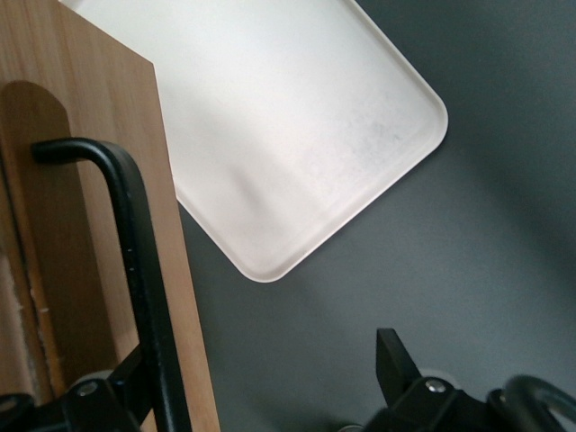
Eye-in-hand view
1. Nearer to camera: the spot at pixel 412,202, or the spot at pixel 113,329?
The spot at pixel 113,329
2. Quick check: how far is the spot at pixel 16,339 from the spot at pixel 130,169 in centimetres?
6.4 cm
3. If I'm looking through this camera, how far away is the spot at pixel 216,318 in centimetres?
40.8 cm
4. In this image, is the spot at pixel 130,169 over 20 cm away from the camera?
Nope
